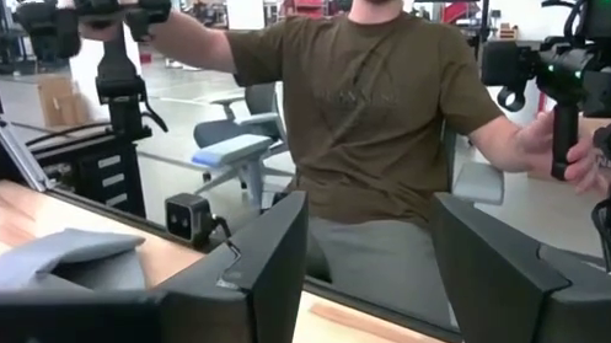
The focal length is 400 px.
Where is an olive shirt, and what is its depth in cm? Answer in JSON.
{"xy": [381, 79], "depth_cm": 72.6}
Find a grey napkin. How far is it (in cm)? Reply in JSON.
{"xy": [75, 258], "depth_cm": 36.3}
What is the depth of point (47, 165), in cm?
68.4
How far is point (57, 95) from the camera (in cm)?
313.1
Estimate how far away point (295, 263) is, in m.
0.086
